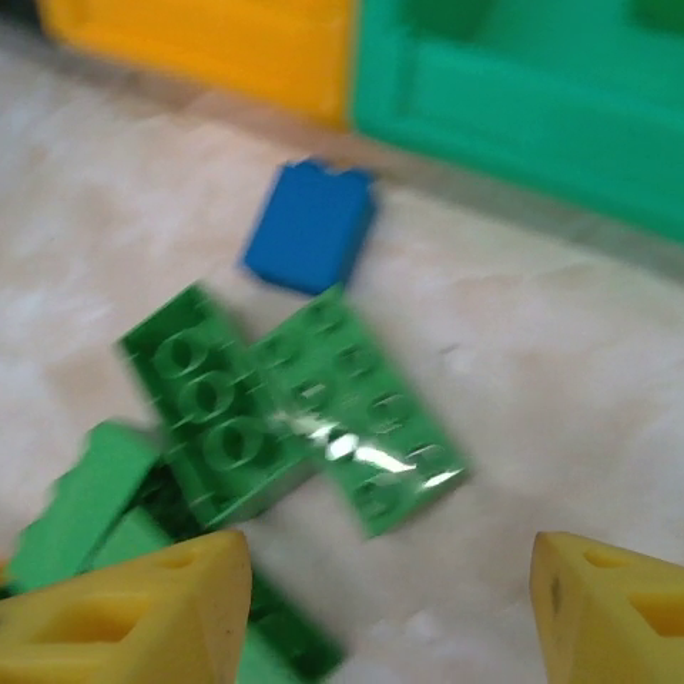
Select right or left: which way should the green bin at (602, 130) move to be centred horizontally in this photo?
A) right
B) left
Answer: B
State which side of the image the lone blue brick at (308, 225) should be moved toward to align with the gripper.
A) left
B) right
Answer: B
Considering only vertical motion in the image, which direction moves the gripper toward the lone blue brick at (308, 225)?
A) up
B) down
Answer: A
